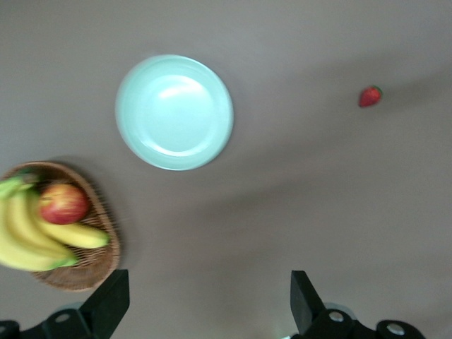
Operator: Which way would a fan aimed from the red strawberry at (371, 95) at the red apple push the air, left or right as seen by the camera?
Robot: Left.
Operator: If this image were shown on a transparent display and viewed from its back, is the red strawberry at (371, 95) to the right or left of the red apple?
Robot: Left.
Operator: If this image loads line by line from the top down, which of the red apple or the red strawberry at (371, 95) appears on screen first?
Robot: The red strawberry.
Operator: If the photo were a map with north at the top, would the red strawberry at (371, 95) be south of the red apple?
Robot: No.
